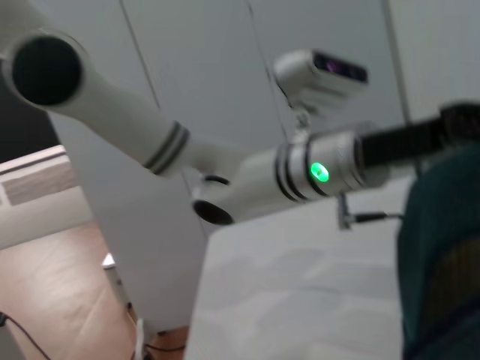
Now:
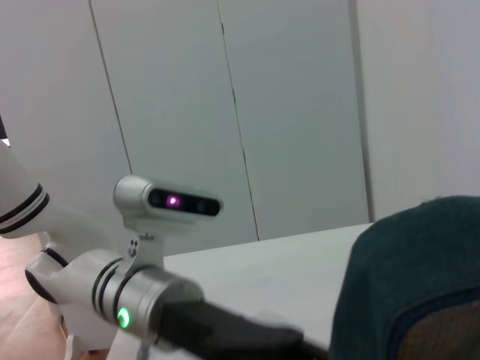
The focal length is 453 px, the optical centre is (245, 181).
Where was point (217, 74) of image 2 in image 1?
[246, 53]
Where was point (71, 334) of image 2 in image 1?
[140, 319]
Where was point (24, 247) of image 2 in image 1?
[82, 246]
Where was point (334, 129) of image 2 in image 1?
[368, 90]
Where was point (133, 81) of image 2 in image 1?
[167, 72]
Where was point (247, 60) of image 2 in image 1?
[273, 34]
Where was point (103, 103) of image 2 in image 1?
[142, 97]
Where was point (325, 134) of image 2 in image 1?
[359, 96]
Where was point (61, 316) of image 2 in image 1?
[128, 304]
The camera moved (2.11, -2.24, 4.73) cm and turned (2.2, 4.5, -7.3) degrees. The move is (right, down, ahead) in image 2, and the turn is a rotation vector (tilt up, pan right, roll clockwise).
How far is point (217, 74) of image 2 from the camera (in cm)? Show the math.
Same point in image 1: (246, 53)
Lens distortion: small
With the camera's turn undone = (246, 53) rotated by (-2.2, -4.5, 7.3) degrees = (226, 70)
Shift in x = 226 - 217 = 9 px, too small to triangulate
Depth by eye ≈ 122.6 cm
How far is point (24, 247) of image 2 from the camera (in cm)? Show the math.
Same point in image 1: (82, 246)
Lens distortion: small
With the camera's turn undone = (82, 246) rotated by (-2.2, -4.5, 7.3) degrees = (31, 242)
Shift in x = 31 - 24 = 7 px, too small to triangulate
Depth by eye ≈ 309.8 cm
